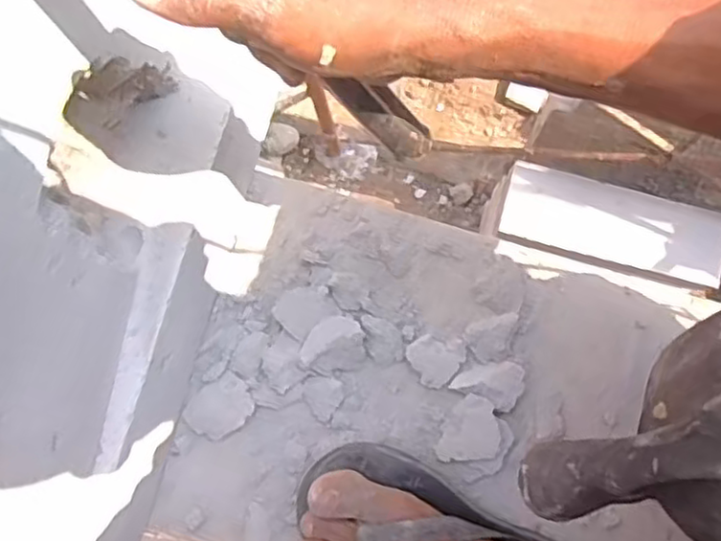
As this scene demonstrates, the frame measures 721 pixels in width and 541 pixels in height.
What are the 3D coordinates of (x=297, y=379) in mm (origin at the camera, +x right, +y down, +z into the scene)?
(-48, 85, 535)

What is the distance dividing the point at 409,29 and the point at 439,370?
0.324 m

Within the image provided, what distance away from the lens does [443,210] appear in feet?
6.643

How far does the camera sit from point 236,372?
543mm

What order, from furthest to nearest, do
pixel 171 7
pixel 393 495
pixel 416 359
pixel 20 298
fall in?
1. pixel 416 359
2. pixel 393 495
3. pixel 20 298
4. pixel 171 7

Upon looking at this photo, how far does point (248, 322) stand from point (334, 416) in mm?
101

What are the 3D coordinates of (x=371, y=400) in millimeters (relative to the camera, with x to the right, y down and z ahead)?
(10, 102, 537)

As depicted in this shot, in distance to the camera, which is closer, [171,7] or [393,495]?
[171,7]

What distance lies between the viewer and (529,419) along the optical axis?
51.8cm

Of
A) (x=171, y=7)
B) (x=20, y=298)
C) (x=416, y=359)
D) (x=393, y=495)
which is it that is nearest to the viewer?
(x=171, y=7)

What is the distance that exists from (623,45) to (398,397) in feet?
1.117

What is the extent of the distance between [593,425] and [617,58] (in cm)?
32.7

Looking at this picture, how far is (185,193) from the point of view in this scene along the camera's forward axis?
0.560m

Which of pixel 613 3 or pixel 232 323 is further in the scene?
pixel 232 323

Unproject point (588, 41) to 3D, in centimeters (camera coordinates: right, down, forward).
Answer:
(9.3, -9.4, 26.7)

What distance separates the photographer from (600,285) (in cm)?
52.7

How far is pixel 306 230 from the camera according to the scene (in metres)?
0.559

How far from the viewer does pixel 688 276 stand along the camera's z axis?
1546 mm

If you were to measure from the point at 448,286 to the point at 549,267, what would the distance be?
82 mm

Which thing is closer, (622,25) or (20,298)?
(622,25)

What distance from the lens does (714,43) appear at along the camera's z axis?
10.37 inches

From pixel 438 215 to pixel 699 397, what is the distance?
1838 millimetres

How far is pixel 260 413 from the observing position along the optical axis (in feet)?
1.765
